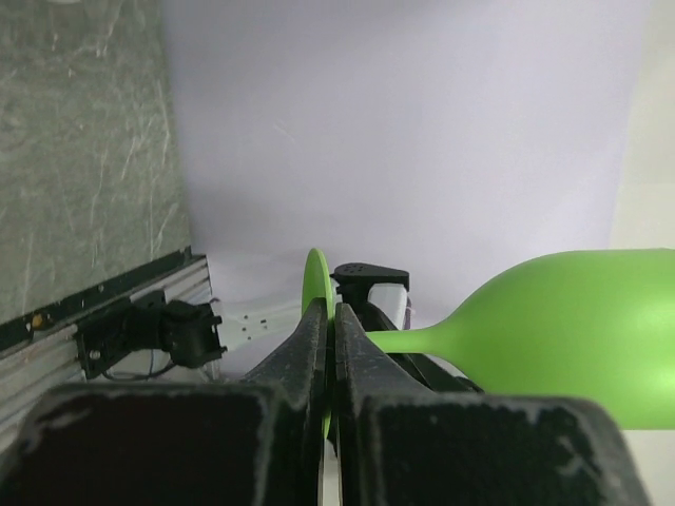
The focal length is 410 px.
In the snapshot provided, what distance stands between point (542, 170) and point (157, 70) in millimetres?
742

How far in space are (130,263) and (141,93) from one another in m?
0.287

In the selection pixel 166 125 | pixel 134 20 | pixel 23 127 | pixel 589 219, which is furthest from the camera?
pixel 589 219

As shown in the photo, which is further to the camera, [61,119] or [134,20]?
[134,20]

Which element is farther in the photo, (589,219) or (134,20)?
(589,219)

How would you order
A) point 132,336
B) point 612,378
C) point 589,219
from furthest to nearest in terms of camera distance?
point 589,219
point 132,336
point 612,378

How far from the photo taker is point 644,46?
73.8cm

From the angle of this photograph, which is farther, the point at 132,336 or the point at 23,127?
the point at 132,336

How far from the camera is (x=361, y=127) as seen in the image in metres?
0.794

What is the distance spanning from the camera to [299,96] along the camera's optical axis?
79.1 cm

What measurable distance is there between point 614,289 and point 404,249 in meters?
0.700

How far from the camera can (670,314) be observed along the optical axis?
15.1 cm

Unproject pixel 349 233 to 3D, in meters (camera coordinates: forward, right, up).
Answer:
(0.853, 0.027, 0.046)

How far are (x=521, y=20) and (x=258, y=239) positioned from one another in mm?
642

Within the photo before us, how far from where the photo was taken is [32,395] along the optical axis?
1.482 ft

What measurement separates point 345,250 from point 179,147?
39.6cm

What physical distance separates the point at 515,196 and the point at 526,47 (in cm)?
26.9

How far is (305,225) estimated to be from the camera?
33.65 inches

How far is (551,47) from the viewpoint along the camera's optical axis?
0.732 metres

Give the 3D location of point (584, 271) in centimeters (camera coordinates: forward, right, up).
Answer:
(16.4, 10.0, -0.6)

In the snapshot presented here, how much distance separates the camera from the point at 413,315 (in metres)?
0.893

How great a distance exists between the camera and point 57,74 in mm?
505

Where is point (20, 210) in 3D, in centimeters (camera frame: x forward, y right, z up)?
(44.8, -34.8, 5.0)
